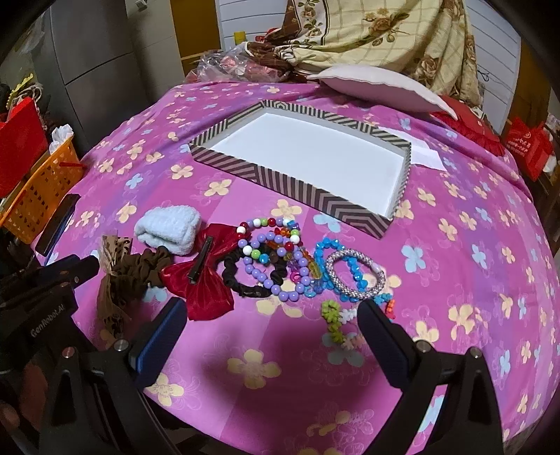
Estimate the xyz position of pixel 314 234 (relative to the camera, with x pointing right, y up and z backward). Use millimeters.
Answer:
(50, 6, -242)

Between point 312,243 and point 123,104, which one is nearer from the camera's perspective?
point 312,243

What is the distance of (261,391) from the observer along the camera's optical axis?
0.151 meters

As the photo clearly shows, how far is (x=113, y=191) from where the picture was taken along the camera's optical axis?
0.324 m

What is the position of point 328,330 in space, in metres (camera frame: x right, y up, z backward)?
(0.054, -0.084, -0.178)

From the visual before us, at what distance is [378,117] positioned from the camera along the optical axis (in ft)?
1.393

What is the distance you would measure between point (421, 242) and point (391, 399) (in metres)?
0.189

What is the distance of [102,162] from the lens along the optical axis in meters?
0.414

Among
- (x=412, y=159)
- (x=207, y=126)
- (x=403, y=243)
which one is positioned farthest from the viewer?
(x=207, y=126)

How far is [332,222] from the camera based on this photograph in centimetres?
25.1

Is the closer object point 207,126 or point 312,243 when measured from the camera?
point 312,243

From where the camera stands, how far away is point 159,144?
386 millimetres

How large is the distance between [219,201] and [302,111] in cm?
27.8

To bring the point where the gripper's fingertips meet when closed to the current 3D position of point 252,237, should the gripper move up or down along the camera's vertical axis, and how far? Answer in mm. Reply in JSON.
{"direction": "up", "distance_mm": 39}

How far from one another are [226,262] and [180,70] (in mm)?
1625

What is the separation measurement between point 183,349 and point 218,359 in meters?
0.037

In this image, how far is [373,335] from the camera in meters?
0.086

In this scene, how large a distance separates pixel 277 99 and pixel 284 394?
60.0cm

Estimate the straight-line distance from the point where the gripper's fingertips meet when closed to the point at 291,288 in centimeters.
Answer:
7.9

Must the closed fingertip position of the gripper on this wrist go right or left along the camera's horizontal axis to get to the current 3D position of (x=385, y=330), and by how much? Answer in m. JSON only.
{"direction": "right", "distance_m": 0.049}

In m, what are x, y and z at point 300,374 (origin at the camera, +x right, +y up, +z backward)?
(0.026, -0.117, -0.158)

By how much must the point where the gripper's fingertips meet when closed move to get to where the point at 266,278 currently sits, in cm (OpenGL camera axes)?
(-0.5, -0.1, -7.4)

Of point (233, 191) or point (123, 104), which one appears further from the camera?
point (123, 104)

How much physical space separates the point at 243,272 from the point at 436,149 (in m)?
0.513

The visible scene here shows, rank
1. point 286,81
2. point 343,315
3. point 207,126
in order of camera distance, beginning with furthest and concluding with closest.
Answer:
point 286,81
point 207,126
point 343,315

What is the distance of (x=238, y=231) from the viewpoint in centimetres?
22.6

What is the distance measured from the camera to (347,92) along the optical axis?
46.7 centimetres
